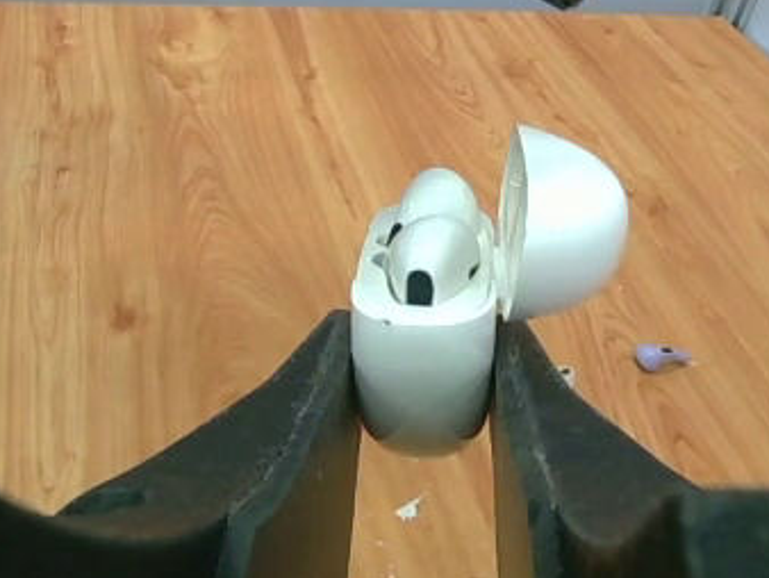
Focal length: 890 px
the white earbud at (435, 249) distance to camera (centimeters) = 12.4
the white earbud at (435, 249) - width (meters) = 0.013
